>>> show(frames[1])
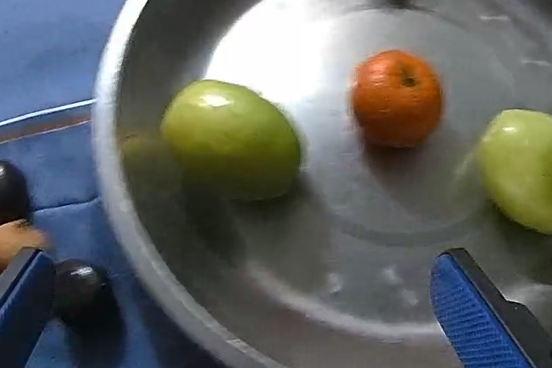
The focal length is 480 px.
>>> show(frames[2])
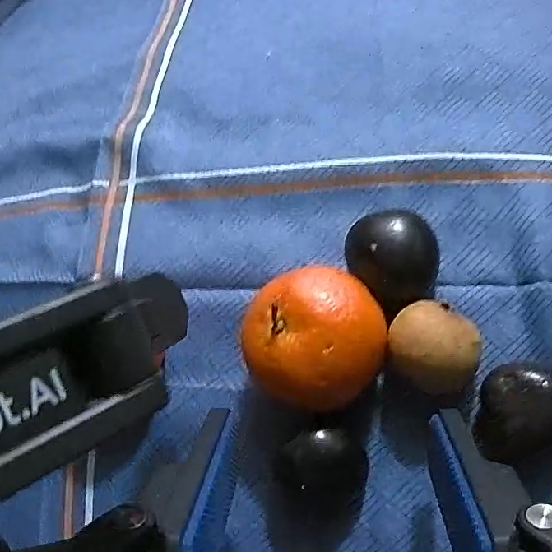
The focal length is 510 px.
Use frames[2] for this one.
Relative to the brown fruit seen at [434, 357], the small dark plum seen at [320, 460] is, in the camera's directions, 30 mm left, 27 mm down and 2 mm back.
